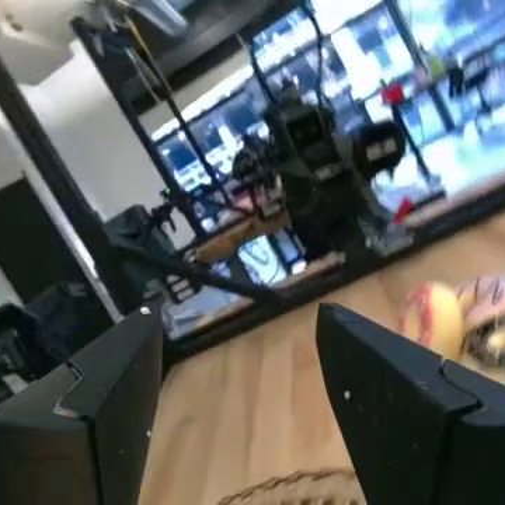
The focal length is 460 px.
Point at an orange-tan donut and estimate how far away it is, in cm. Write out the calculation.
Location: (429, 321)
Endpoints: (405, 303), (462, 328)
Apparent span = √((462 - 405)² + (328 - 303)²) = 62 px
Real span ≈ 5.2 cm
Depth = focal length × real span / apparent span = 460 × 5.2 / 62 = 38.6 cm
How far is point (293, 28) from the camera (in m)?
4.342
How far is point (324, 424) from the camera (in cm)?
43.0
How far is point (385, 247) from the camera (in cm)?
67.7
